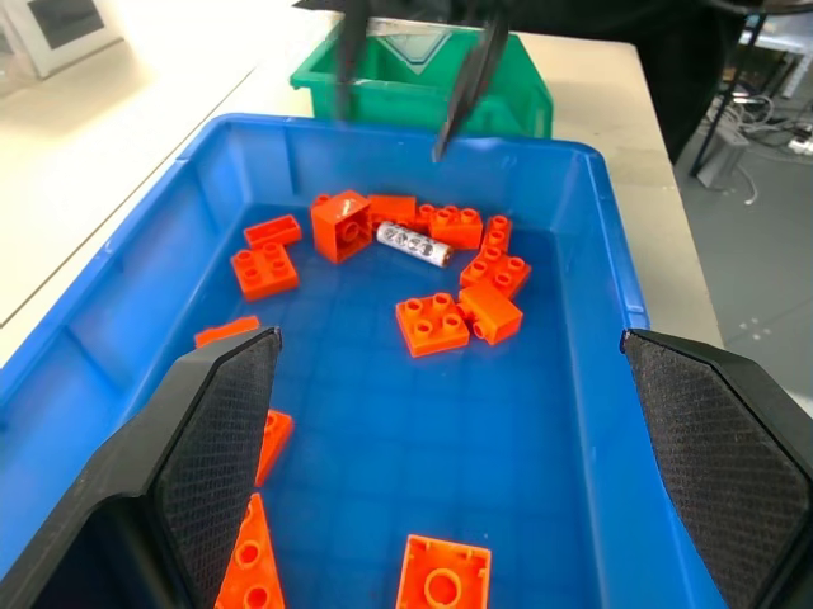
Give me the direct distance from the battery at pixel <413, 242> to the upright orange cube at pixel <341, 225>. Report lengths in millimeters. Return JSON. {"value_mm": 42}
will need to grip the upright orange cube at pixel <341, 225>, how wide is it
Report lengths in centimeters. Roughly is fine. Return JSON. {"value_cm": 3}
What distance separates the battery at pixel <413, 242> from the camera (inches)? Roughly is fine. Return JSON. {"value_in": 11}
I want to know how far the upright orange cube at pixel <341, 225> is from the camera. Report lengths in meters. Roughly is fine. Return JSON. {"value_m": 0.28}
